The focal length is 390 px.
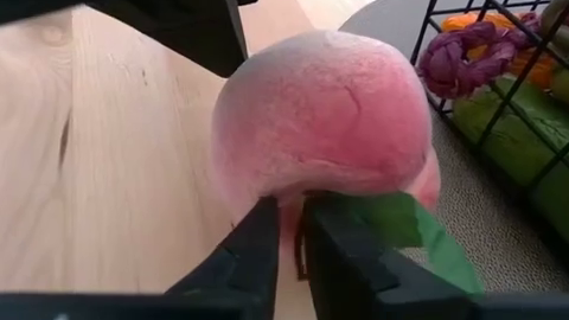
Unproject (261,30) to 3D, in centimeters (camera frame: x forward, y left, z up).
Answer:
(23.0, 1.4, 7.8)

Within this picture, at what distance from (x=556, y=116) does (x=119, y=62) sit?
0.195m

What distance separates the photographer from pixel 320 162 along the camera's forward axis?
9.0 centimetres

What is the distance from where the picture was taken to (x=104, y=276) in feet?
0.415

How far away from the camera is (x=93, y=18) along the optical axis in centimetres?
21.1

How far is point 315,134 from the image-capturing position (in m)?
0.089

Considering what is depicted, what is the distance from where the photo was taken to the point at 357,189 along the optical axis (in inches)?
3.60

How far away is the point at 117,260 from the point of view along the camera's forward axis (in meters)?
0.131

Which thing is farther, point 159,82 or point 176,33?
point 159,82

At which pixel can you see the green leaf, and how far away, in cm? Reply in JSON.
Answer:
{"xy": [410, 238], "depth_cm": 9.0}

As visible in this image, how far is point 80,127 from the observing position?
162mm

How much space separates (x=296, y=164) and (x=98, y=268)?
0.278 feet

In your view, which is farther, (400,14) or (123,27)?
(400,14)

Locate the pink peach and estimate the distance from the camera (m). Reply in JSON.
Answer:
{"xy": [321, 120], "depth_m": 0.089}

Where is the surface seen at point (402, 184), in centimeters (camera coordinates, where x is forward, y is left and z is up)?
(9.3, -2.8, -0.6)

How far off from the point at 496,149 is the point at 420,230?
101 millimetres

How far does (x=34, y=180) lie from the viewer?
0.143 meters

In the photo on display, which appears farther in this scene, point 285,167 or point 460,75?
point 460,75

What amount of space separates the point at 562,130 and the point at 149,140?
163 mm
